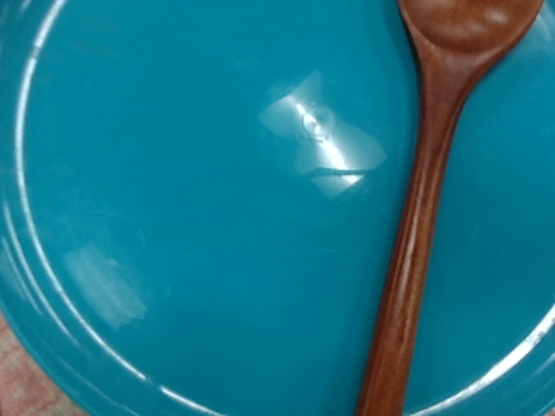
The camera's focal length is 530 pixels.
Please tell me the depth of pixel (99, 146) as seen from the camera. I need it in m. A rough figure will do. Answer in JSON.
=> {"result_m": 0.13}
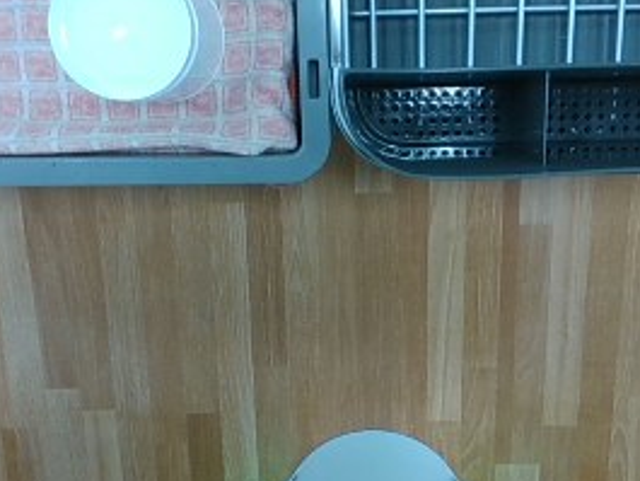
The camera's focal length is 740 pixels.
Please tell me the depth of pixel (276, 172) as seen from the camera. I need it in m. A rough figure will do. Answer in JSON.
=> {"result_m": 0.41}
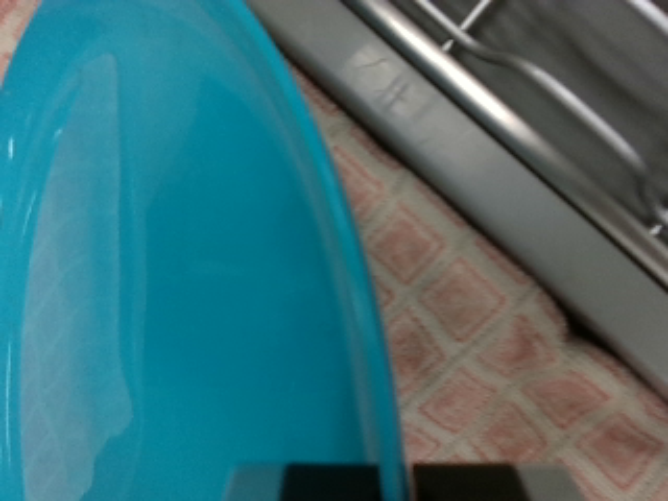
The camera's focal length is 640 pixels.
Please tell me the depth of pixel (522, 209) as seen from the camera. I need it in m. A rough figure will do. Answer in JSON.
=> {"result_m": 0.15}
